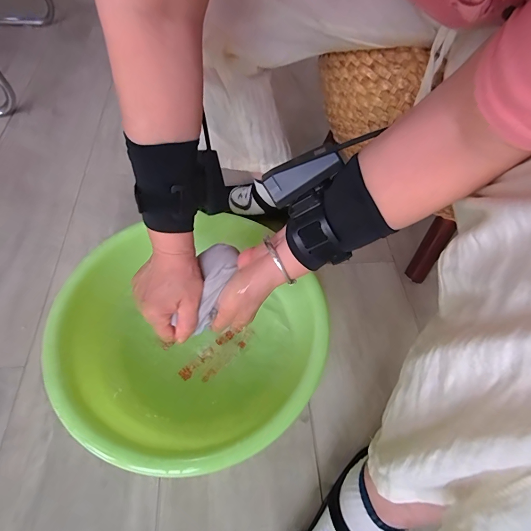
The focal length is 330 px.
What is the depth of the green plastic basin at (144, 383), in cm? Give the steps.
Opposite edges: (42, 346), (328, 346)
True span ~ 39.5 cm
Span in pixels = 328 - 42 = 286 px
Distance from the camera = focal length * true span / span in pixels = 330 * 39.5 / 286 = 45.6 cm
